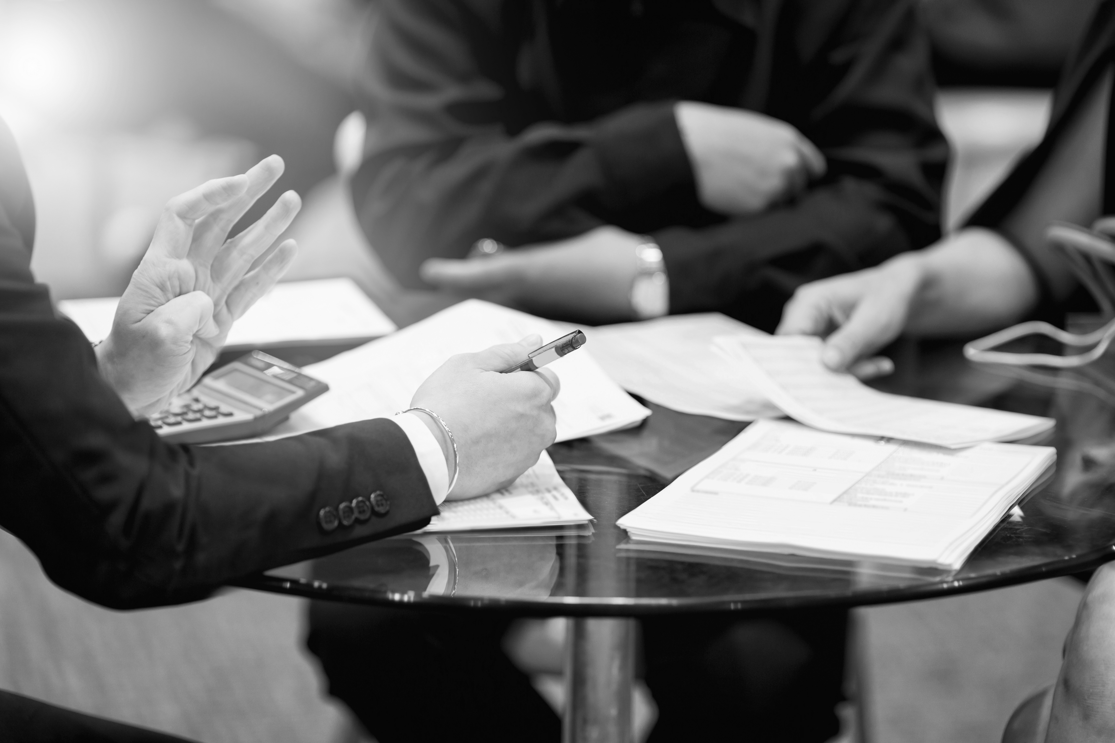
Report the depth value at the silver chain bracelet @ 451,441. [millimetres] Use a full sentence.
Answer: Along the camera's viewing axis, the silver chain bracelet @ 451,441 is 1069 mm out.
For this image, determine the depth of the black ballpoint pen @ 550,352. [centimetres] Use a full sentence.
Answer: The black ballpoint pen @ 550,352 lies at roughly 111.8 cm from the camera.
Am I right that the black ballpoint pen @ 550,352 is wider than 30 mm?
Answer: no
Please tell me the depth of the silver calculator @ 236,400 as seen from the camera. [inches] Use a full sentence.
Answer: In this image, the depth of the silver calculator @ 236,400 is roughly 47.1 in.
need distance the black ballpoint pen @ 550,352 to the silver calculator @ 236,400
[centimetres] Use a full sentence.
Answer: The actual distance between the black ballpoint pen @ 550,352 and the silver calculator @ 236,400 is close to 24.3 cm.
